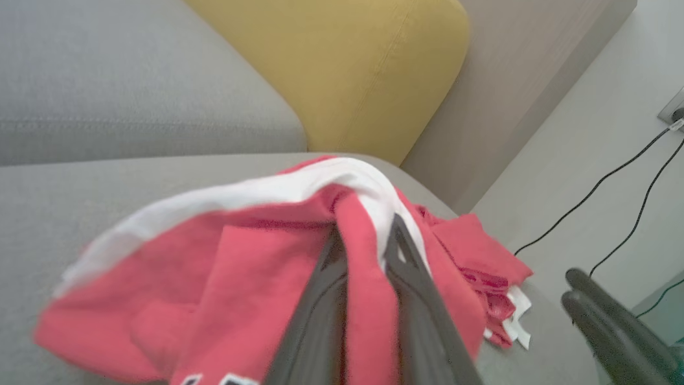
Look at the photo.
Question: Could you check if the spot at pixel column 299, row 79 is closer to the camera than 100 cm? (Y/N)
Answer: Y

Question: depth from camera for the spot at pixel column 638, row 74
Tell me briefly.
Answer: I'd say 68.9 cm.

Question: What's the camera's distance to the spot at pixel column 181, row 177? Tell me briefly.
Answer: Depth: 34.1 cm.

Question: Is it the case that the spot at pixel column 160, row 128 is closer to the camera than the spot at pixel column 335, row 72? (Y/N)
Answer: Y

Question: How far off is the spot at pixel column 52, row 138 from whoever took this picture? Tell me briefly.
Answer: Roughly 36.5 cm from the viewpoint.

